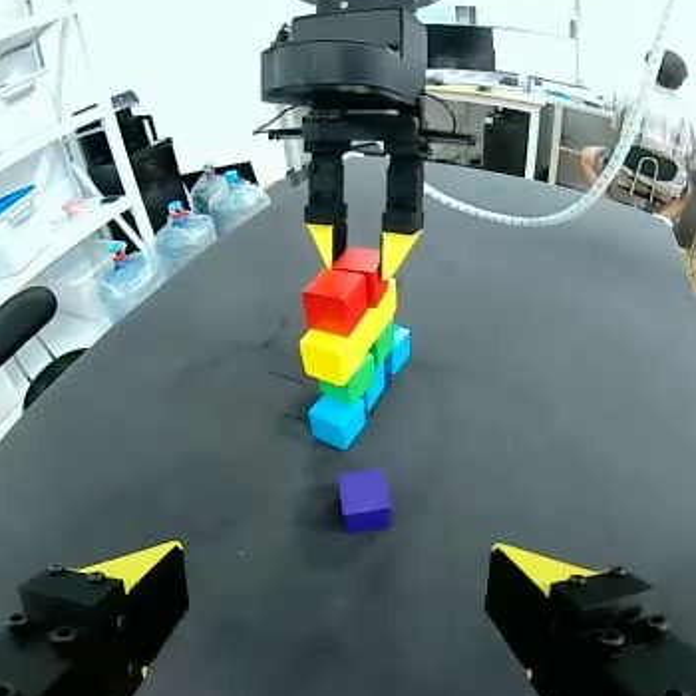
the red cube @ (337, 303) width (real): 4 cm
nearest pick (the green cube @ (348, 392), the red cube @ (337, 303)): the red cube
